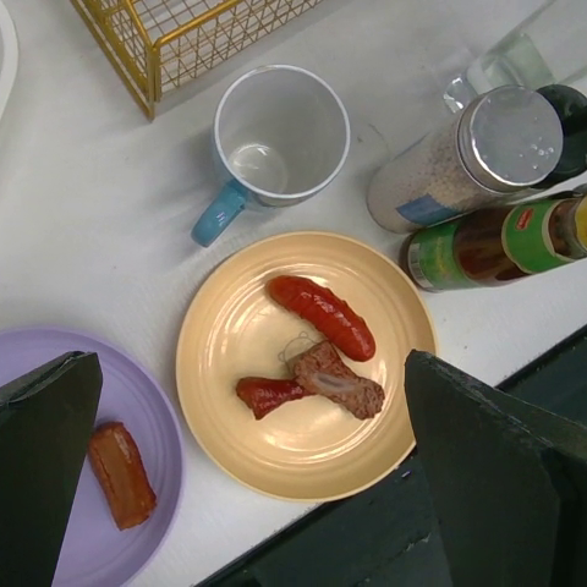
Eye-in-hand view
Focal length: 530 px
**Question:** On which side should I place a label so it sits over the purple plate at <105, 555>, left or right?
**Answer:** Left

**Question:** If the two vertical halves of the frame changed places, would the part of the purple plate at <105, 555> be found to the left of the centre line?
**Answer:** No

